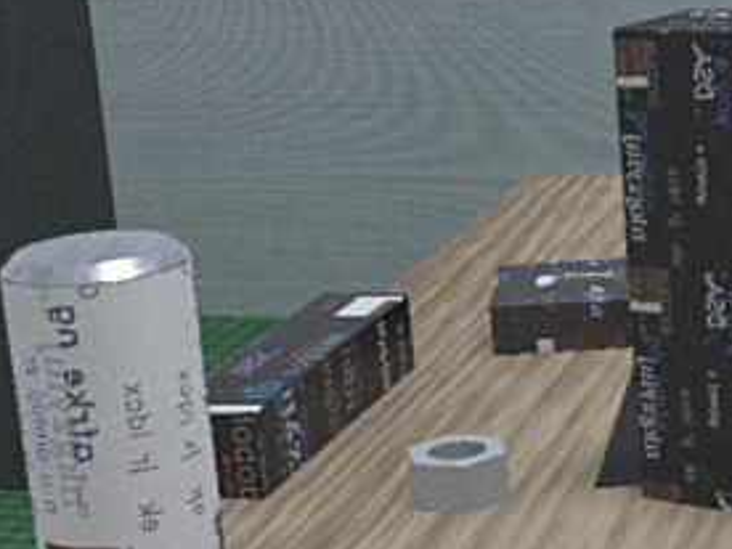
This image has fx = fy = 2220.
- point 316,391 distance from viewpoint: 99.8 cm
- point 515,377 distance from viewpoint: 108.8 cm
- the nut near 460,473 distance from viewpoint: 89.9 cm
- point 672,399 distance from viewpoint: 87.6 cm
- point 685,444 distance from viewpoint: 87.7 cm
- point 616,327 distance from viewpoint: 111.9 cm
